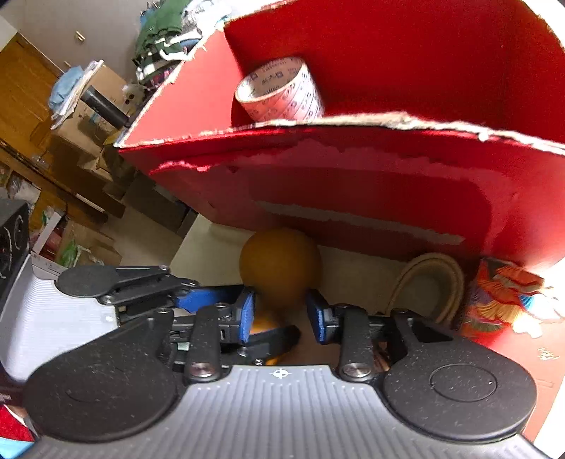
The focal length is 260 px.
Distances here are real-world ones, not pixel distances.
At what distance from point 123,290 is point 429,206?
0.18 meters

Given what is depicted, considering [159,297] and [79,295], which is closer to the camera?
[79,295]

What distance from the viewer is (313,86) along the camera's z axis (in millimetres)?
246

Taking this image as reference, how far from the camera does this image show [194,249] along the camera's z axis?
11.05 inches

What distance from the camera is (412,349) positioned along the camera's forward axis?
2.39 inches

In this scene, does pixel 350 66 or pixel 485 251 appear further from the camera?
pixel 350 66

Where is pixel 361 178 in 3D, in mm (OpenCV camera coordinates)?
(31, -20, 98)

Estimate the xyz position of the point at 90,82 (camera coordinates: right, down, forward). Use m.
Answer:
(-0.823, -0.629, 0.778)

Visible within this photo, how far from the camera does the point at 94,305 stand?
0.12 m

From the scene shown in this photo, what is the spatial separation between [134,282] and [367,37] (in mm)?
291

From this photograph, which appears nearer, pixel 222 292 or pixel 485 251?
pixel 485 251

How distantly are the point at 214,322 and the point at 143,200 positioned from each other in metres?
1.32

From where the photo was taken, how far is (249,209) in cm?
18.7

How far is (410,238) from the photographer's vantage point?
131mm

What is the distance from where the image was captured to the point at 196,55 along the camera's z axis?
0.21 m

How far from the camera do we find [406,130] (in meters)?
0.07

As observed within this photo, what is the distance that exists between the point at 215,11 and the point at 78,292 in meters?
0.76
